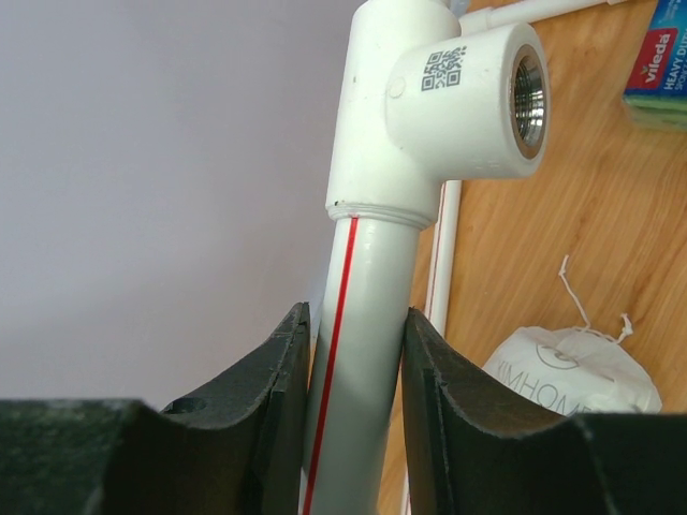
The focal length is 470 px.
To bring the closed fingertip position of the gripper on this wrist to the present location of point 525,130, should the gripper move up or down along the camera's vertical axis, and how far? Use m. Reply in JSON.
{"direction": "up", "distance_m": 0.053}

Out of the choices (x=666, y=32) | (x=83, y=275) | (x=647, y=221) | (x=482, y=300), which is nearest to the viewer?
(x=666, y=32)

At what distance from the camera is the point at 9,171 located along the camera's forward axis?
1.295ft

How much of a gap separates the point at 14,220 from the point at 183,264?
0.537ft

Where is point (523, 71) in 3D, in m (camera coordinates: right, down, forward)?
(0.047, -0.049, 0.119)

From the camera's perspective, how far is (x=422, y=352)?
10.5 cm

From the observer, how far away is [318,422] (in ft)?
0.40

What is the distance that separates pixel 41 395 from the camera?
48.8 cm

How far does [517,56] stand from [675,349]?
389 mm

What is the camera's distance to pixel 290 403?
0.253ft

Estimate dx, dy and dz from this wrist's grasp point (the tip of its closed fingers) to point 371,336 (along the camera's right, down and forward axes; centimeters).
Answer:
(0.2, 0.2, -2.6)

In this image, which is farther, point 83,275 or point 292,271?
point 292,271

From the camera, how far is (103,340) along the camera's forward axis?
0.51 meters

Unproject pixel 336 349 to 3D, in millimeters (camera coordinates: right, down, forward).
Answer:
(-2, 24, 124)

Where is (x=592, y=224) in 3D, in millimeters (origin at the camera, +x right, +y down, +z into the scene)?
(247, -33, 448)

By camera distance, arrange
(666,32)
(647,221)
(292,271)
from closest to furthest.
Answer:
1. (666,32)
2. (647,221)
3. (292,271)

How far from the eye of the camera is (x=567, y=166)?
47.5 centimetres

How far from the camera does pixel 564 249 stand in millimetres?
463

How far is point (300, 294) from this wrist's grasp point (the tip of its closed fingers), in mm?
524

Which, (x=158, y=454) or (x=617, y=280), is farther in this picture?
(x=617, y=280)

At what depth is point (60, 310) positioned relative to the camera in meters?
0.47

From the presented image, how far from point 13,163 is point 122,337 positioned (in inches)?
8.30

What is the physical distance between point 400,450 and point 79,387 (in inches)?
14.51

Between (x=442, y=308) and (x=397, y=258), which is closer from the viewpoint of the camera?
(x=397, y=258)

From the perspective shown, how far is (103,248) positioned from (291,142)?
234 mm

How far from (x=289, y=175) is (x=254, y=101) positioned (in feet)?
0.33

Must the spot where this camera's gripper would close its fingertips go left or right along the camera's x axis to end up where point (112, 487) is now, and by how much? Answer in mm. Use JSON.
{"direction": "left", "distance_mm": 21}
